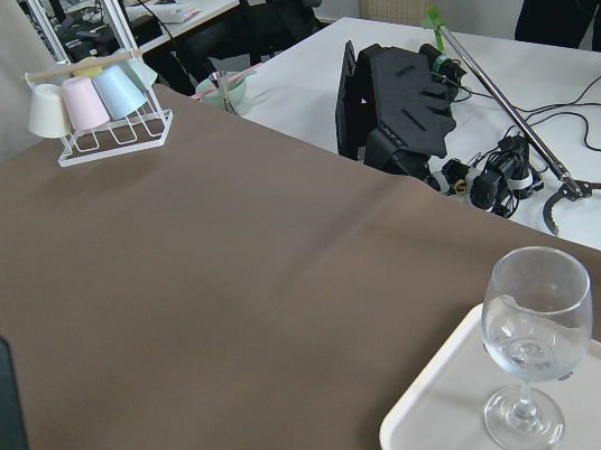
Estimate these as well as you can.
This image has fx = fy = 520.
camera to pixel (479, 48) distance pls
(Unit: metres) 1.302 meters
camera to pixel (352, 96) distance pls
(Unit: metres) 0.965 meters
camera to pixel (216, 345) distance pls
(Unit: metres) 0.634 meters
camera to pixel (349, 273) distance pls
(Unit: metres) 0.674 meters
